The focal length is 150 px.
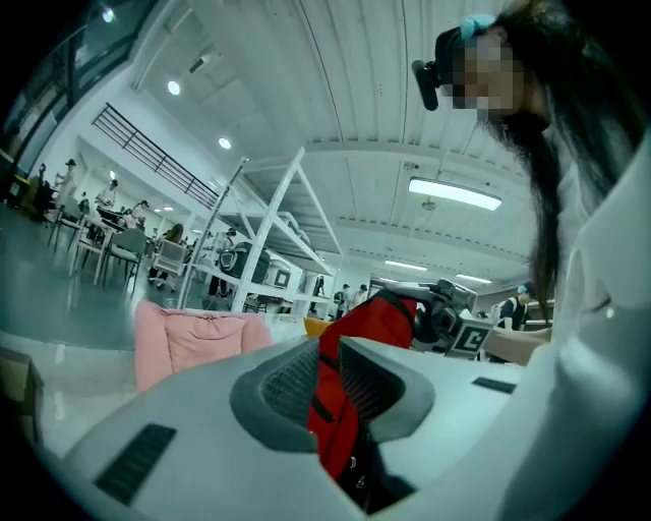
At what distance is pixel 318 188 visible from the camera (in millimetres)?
2637

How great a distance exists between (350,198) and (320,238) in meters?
1.126

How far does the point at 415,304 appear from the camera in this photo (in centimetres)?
23.5

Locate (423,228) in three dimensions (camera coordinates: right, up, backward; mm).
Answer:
(2042, 664, -2809)

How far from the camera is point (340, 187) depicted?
247.0 cm

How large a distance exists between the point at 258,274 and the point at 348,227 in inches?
109.50

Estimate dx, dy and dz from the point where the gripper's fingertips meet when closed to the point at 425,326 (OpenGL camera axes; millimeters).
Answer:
(171, -63, -120)

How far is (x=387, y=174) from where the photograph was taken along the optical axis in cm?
189.5

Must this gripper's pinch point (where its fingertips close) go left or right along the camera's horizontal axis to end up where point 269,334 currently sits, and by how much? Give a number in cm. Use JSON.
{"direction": "left", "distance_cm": 31.1}

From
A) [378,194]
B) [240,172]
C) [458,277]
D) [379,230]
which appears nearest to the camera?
[240,172]

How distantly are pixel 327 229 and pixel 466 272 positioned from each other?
4.777m

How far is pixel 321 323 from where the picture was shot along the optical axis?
1072 mm

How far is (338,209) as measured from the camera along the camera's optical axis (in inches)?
123.13

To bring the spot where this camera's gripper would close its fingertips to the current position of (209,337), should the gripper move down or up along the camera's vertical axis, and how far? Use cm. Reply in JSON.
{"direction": "down", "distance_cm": 25.8}

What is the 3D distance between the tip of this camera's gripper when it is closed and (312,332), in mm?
1124

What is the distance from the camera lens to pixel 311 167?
2.158 m

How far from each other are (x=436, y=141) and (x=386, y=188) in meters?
1.032

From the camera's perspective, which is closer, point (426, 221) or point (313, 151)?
point (313, 151)

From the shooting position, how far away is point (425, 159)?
1.288 meters

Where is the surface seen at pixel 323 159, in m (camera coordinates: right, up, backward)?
(-0.009, 1.443, -1.947)

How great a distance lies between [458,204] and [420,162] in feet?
3.789

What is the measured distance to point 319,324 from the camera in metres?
1.080

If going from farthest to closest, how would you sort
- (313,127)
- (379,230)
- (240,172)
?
(379,230)
(313,127)
(240,172)

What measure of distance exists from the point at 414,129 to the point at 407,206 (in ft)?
4.472

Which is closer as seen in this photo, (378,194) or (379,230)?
(378,194)

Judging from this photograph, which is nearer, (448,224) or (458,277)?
(448,224)

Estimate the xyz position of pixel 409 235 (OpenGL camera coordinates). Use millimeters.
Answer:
(1741, 514, -2893)
